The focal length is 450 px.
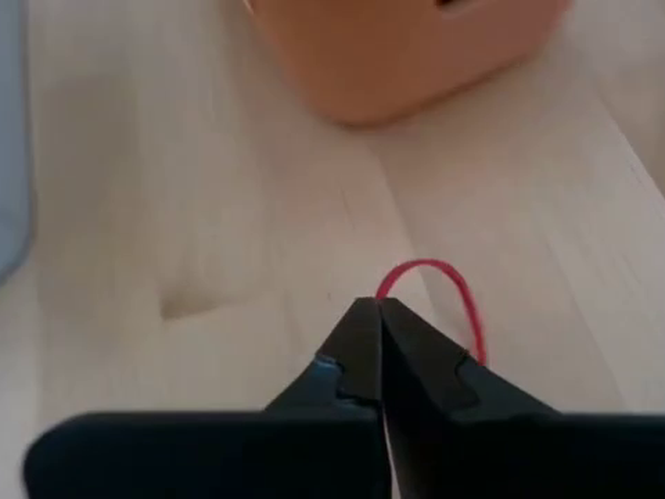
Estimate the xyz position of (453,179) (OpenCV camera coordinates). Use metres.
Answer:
(0.047, -0.027, 0.176)

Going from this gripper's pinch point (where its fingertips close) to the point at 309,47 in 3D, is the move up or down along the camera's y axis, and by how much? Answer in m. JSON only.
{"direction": "up", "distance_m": 0.082}

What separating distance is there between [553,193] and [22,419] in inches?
8.20

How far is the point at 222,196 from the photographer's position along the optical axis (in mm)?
182

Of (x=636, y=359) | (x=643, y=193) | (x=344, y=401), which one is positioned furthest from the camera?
(x=643, y=193)

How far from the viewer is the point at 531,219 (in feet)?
0.546

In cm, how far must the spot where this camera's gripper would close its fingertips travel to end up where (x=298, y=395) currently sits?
4.9

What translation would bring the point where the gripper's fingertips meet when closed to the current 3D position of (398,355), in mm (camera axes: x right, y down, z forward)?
(2, 0, -29)

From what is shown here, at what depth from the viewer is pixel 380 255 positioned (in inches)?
6.56

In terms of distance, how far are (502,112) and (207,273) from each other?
13.4cm

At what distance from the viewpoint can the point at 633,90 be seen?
183mm

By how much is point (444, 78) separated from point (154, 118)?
0.125 meters

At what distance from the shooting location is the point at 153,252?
0.576 ft

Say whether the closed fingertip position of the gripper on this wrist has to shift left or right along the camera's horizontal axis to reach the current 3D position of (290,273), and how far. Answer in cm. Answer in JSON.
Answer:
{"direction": "left", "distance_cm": 2.6}

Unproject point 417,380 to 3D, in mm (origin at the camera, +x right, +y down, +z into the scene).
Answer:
(13, 20, 70)

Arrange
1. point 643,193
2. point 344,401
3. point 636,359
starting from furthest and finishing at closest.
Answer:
point 643,193 → point 636,359 → point 344,401

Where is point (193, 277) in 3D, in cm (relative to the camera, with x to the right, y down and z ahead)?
(-5.3, 1.1, 17.0)

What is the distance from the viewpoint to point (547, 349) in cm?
14.9

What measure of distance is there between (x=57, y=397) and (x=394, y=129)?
0.531ft

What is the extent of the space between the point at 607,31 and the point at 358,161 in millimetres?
125

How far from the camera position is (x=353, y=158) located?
0.183 m

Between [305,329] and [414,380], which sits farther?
[305,329]

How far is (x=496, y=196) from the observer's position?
171mm

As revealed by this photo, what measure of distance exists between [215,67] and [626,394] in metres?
0.207

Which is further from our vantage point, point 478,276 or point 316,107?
point 316,107

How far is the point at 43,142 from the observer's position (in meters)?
0.201

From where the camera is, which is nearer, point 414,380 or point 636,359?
point 414,380
